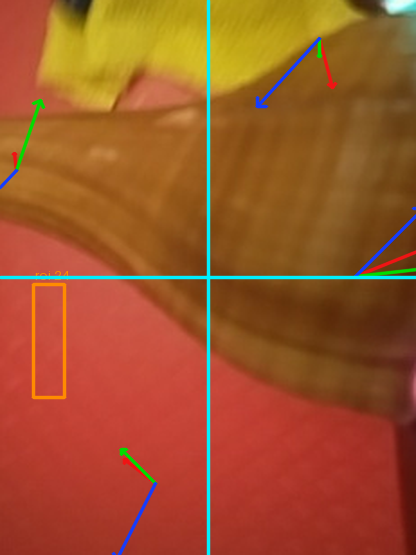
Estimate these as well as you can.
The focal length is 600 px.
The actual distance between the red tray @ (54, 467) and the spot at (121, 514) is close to 2.3cm.
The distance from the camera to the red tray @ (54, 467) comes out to 17.9cm.
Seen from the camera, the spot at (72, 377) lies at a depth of 17.6cm.
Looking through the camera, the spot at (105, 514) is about 17.9cm away.
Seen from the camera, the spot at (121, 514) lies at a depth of 17.9cm.
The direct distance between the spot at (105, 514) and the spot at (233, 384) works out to 5.3cm.
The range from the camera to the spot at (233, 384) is 17.2cm.
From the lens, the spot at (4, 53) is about 16.8cm away.
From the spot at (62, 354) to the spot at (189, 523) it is 6.0cm.
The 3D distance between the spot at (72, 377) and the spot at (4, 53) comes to 9.6cm.
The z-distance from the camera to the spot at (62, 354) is 17.5cm.
